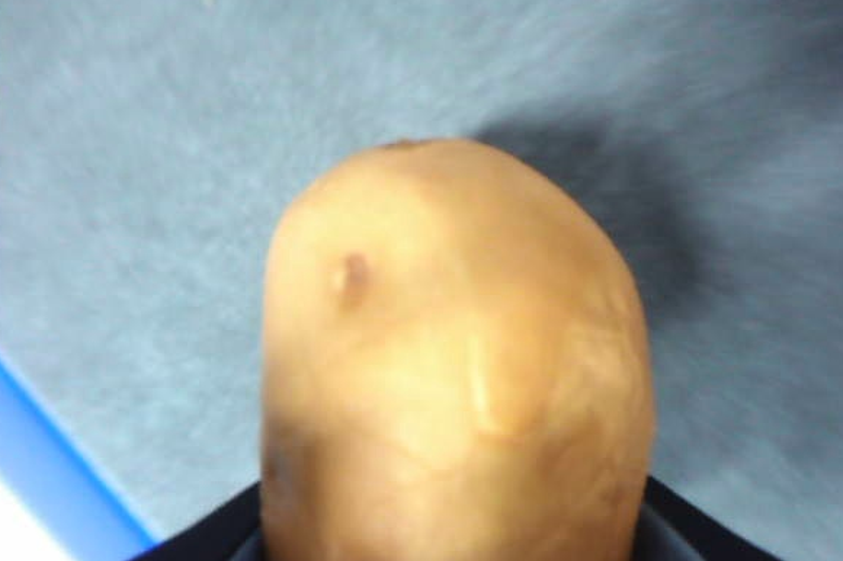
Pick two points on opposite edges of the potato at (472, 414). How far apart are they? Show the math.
Actual size: about 5.3 cm
Opposite edges: (262, 414), (653, 414)
Size in the image = 653 - 262 = 391 px
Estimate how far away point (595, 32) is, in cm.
12.1
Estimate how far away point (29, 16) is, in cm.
13.1
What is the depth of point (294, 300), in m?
0.08
